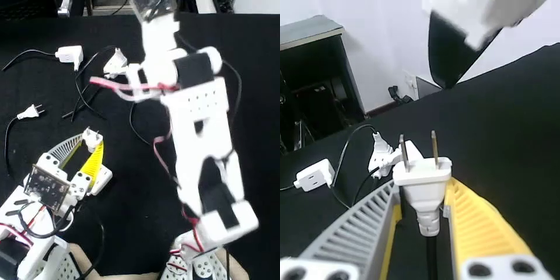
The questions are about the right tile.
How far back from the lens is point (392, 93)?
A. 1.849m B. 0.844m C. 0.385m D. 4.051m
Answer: A
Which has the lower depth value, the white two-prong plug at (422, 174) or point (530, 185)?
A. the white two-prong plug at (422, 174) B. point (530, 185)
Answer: A
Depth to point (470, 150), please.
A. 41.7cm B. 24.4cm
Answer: A
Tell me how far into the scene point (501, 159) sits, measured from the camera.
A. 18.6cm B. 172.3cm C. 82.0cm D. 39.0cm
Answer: D
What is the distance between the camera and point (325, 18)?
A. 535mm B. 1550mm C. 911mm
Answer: B
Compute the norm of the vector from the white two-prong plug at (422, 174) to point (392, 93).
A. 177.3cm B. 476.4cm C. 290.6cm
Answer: A
